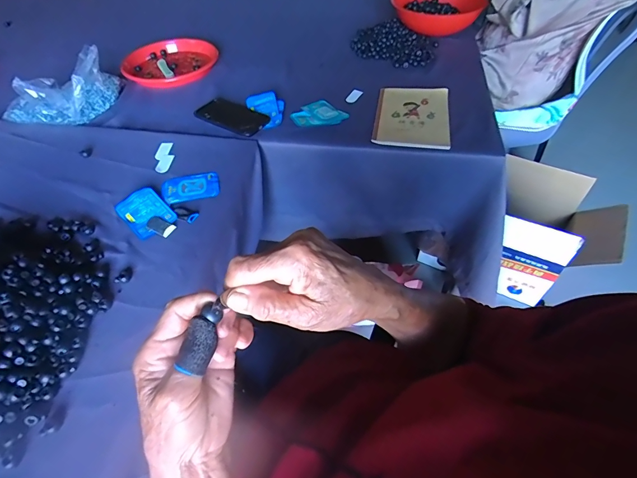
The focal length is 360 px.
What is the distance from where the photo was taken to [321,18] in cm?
115.3

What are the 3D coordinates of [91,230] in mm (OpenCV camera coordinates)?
(-353, -13, 562)

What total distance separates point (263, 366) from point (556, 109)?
1029 mm

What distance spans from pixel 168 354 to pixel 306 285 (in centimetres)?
10.6

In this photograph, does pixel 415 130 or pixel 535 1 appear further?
pixel 535 1

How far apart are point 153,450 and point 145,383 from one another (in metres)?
0.041

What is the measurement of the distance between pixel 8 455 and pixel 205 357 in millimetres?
308

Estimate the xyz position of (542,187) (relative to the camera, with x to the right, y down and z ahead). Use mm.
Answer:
(643, -148, 1051)

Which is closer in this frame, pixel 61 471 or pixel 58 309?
pixel 61 471

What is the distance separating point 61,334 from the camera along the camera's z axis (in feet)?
1.443

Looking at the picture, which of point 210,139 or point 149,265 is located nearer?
point 149,265

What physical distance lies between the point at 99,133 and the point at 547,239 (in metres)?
1.020

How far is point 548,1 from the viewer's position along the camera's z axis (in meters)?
0.796

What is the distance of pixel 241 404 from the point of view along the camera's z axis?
0.392m

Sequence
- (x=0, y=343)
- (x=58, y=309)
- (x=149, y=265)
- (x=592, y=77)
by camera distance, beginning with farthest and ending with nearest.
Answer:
(x=592, y=77) → (x=149, y=265) → (x=58, y=309) → (x=0, y=343)

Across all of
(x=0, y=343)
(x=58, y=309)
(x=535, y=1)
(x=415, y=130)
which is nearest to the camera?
(x=0, y=343)

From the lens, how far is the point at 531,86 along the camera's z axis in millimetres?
949

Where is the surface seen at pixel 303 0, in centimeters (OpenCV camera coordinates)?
(-5.3, -81.7, 124.3)

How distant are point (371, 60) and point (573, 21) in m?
0.485

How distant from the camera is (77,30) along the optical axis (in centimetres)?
114.8

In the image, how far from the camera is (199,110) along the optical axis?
776 mm

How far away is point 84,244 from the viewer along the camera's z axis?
21.22 inches

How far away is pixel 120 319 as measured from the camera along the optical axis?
46.5 centimetres
